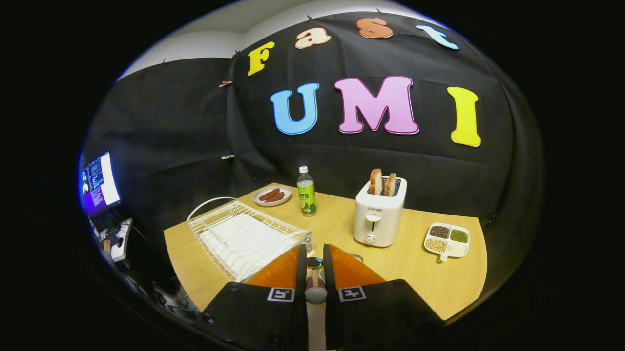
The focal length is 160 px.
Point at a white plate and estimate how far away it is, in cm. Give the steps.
Location: (267, 189)
Endpoints: (253, 199), (291, 193)
Size in pixels = √((291 − 253)² + (199 − 193)²) = 38 px
True size ≈ 19.6 cm
Depth = focal length × true size / size in pixels = 160 × 19.6 / 38 = 82.5 cm
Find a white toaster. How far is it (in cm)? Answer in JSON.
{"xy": [378, 208], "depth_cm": 34.4}
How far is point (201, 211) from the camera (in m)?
0.89
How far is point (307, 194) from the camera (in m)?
0.56
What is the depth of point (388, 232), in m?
0.36
